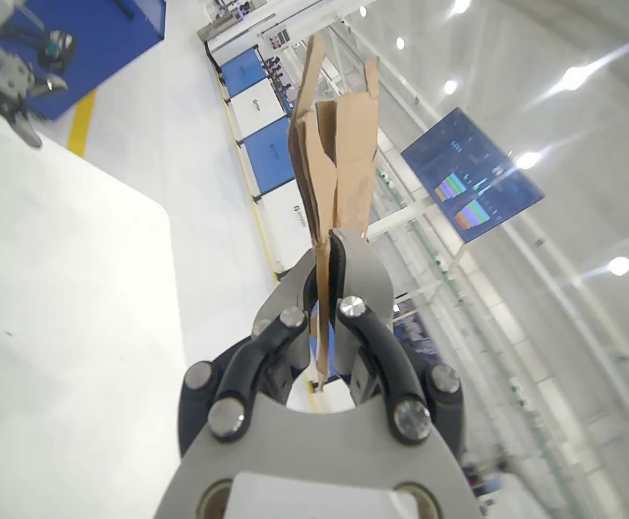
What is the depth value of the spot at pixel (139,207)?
790 millimeters
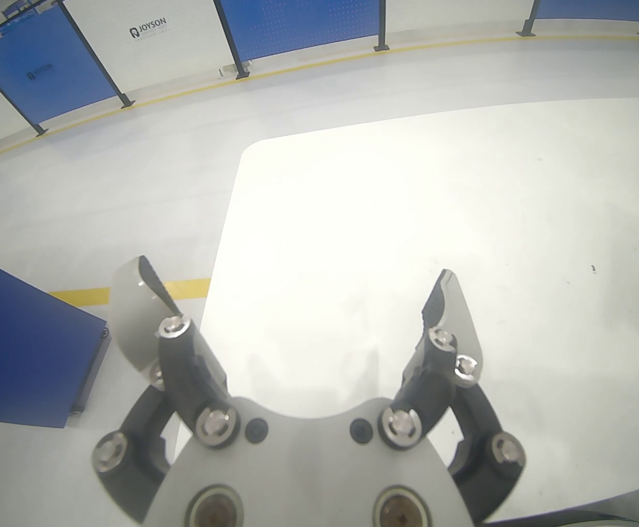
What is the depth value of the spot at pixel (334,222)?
371 millimeters
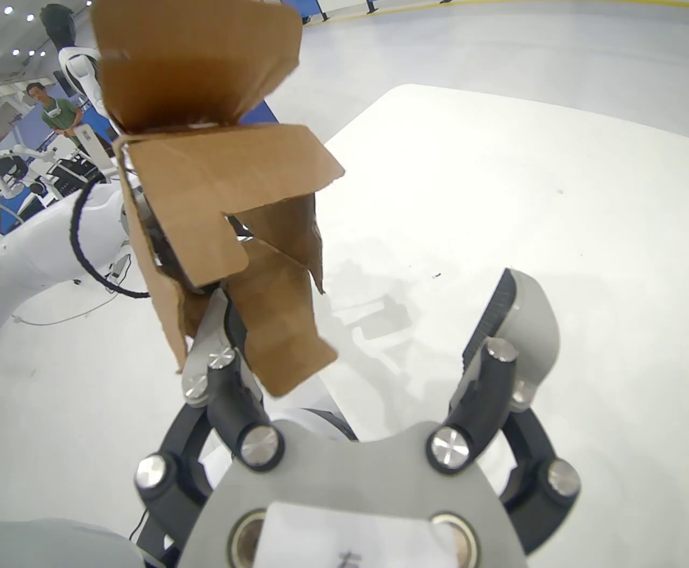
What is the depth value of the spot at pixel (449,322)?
314 millimeters
